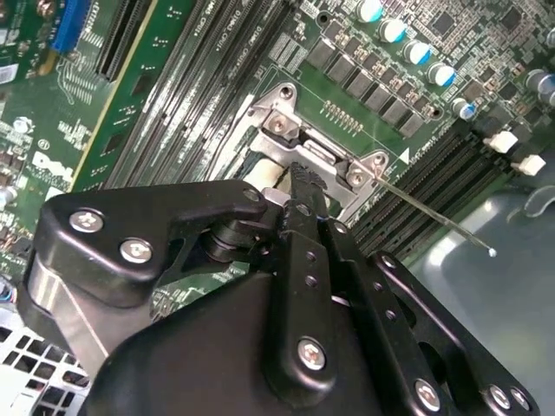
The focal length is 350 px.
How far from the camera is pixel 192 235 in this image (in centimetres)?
9.6

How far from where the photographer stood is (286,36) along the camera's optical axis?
14.0cm

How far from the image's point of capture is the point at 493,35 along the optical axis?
13.9cm

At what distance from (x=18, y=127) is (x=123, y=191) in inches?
4.64

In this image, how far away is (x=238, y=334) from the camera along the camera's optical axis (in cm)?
6.7

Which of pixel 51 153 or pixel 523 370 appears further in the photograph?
pixel 51 153

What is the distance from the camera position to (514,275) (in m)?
0.15

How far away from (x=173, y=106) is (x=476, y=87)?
0.13m

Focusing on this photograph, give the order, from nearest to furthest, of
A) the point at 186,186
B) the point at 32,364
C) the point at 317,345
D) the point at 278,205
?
the point at 317,345 < the point at 186,186 < the point at 278,205 < the point at 32,364

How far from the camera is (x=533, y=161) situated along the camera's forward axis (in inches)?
5.86

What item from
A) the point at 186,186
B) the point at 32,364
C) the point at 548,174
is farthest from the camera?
the point at 32,364

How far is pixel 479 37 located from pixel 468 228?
0.315ft

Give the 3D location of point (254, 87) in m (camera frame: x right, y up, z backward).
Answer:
(-0.009, 0.052, -0.150)

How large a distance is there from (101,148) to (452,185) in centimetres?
16.4

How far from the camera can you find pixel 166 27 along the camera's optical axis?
123mm

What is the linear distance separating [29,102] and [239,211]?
123 millimetres

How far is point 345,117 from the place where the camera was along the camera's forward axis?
0.16 meters

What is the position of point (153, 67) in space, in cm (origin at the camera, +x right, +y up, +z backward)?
(-4.8, 5.5, -13.4)

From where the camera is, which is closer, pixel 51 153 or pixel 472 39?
pixel 472 39

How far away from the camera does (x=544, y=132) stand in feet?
0.53

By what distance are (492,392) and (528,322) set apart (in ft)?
0.26

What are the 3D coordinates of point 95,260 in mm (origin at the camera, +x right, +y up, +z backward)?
(-33, -10, -63)

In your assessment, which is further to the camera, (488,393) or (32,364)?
(32,364)
